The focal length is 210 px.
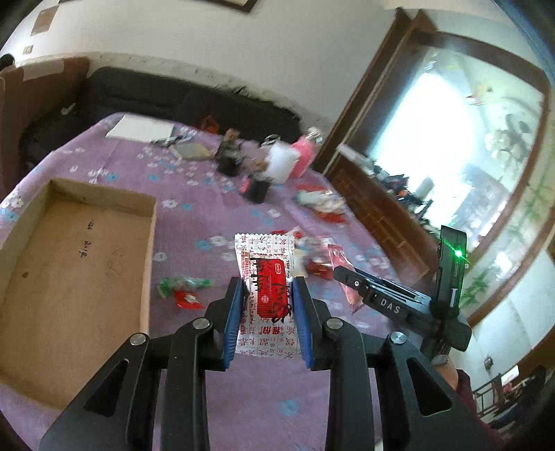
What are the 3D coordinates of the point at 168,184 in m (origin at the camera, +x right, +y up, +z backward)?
(-0.192, 0.083, -0.379)

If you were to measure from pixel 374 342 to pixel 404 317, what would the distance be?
11.4 cm

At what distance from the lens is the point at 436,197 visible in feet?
3.439

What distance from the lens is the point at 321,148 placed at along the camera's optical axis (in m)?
1.745

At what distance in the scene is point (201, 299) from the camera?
0.242m

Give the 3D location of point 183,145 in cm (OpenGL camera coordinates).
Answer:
(-23.1, 22.6, -52.9)

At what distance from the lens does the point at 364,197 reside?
121.2 centimetres

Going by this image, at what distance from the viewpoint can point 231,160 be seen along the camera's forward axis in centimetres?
49.3

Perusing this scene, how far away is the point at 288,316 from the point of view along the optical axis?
4.21 inches

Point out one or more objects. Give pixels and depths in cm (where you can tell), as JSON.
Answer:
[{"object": "red candy", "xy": [188, 300], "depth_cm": 23.2}, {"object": "purple flowered tablecloth", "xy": [214, 208], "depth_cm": 39.0}, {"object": "open cardboard box", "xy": [73, 270]}, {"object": "green candy", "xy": [180, 284], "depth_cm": 24.1}]

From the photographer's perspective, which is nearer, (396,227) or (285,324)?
(285,324)

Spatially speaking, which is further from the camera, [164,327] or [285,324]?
[164,327]

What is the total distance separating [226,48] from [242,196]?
1.508 metres

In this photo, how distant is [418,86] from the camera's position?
3.856 ft

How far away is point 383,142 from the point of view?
149.5cm

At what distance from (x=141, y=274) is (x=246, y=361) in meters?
0.158

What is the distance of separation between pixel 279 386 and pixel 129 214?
1.005 ft

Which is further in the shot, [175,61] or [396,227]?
[175,61]
